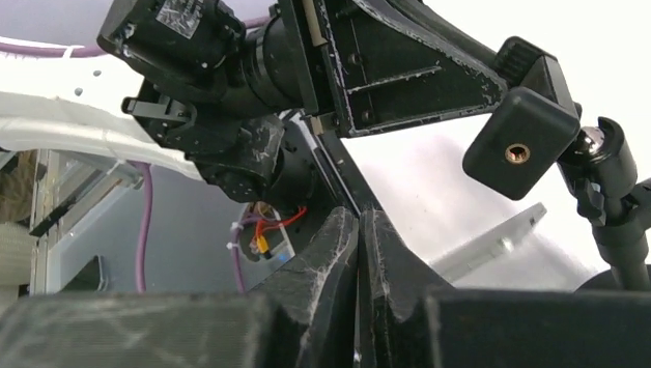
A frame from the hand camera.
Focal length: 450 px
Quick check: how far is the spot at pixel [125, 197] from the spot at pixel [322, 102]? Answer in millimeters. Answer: 648 millimeters
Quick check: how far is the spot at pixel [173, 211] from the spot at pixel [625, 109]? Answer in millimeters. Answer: 590 millimeters
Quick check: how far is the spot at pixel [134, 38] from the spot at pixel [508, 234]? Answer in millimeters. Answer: 315 millimeters
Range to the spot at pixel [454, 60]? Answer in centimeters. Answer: 20.0 centimeters
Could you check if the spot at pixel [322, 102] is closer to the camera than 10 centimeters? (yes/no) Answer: no
